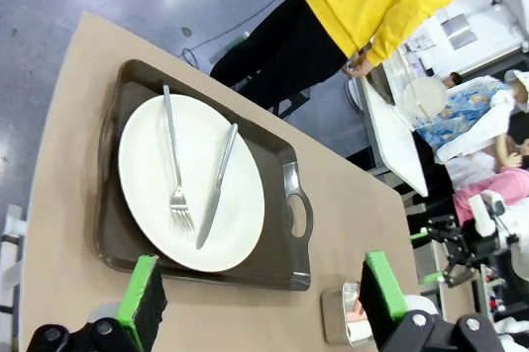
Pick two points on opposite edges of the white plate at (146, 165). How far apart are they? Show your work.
Real size ≈ 25.3 cm
Edge pixels: (146, 101), (235, 264)
Size in pixels = √((235 - 146)² + (264 - 101)²) = 186 px
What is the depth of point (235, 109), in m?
0.642
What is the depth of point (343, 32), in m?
1.069
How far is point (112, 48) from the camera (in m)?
0.473
